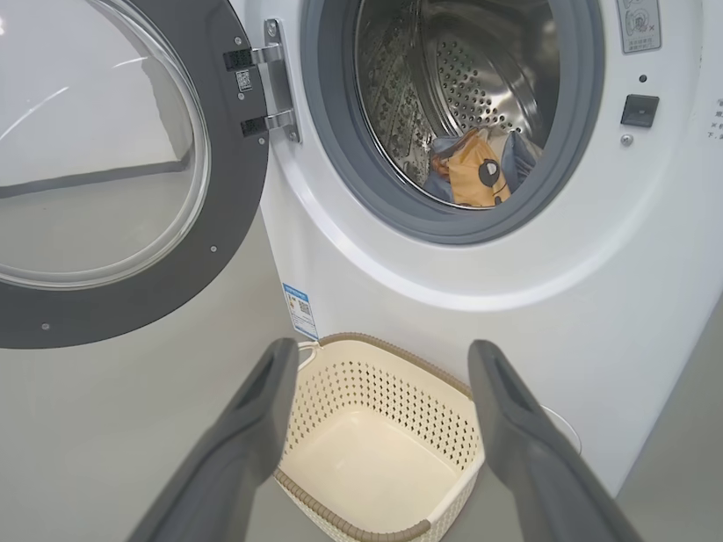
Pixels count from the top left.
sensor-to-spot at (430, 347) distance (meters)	0.550
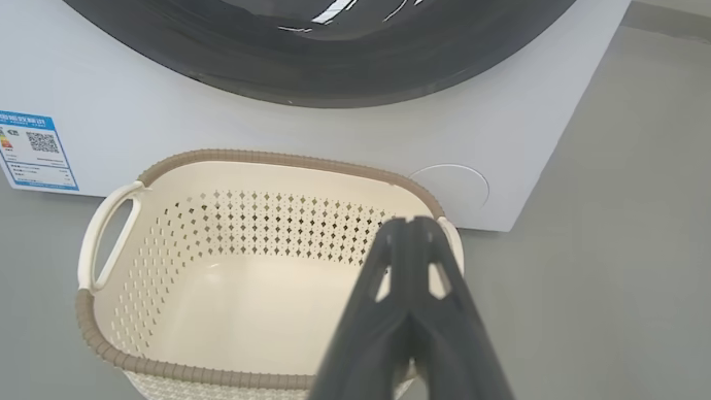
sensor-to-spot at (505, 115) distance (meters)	0.470
